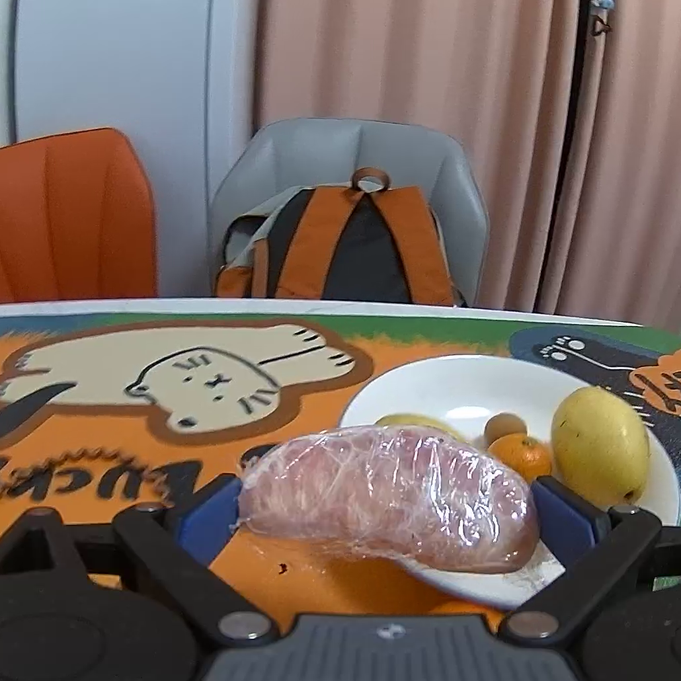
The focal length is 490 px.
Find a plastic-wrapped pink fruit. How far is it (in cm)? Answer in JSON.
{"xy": [388, 496], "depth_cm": 13.4}
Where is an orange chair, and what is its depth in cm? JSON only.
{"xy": [51, 228], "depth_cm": 81.2}
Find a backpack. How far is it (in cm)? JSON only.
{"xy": [355, 248], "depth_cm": 72.5}
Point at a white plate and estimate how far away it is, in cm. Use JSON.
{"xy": [447, 380], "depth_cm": 34.2}
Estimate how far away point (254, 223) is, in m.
0.76
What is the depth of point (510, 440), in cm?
28.1
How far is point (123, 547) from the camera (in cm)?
8.0
